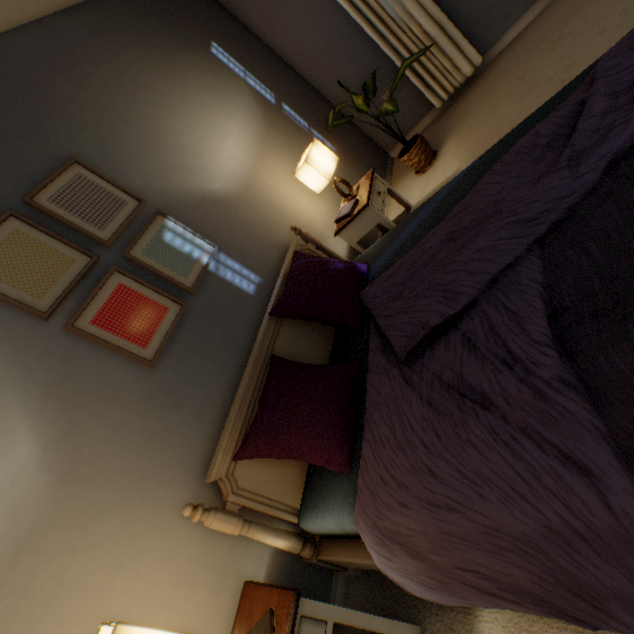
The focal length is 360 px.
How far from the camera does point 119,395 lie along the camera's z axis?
1.40 meters

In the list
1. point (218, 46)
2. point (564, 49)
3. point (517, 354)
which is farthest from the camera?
point (218, 46)

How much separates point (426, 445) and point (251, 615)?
2.60 feet

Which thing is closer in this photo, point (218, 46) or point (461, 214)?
point (461, 214)

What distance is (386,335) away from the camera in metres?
1.49

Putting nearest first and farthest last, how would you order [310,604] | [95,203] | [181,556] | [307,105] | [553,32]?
[310,604] < [181,556] < [95,203] < [553,32] < [307,105]

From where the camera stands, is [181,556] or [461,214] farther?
[461,214]

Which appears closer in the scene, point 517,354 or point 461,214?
point 517,354

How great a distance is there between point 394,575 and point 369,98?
317 centimetres

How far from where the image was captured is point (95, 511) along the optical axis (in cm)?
121

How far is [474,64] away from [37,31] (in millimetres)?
3026

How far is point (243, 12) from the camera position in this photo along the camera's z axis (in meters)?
3.19

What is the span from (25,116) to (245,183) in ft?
3.61

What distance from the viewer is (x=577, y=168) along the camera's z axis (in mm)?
1113

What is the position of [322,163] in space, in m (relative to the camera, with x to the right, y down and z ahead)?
(0.04, -1.01, 2.37)

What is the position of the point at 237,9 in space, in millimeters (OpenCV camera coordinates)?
(-697, -2706, 3179)

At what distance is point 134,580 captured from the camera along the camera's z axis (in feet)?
3.91

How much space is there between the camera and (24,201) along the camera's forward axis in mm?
1489

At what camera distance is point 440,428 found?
1.03m

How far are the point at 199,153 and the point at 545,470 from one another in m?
2.30

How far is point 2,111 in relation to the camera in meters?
1.61

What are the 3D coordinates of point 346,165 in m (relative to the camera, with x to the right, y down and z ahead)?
(0.27, -1.37, 3.24)

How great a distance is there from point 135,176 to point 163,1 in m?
1.80
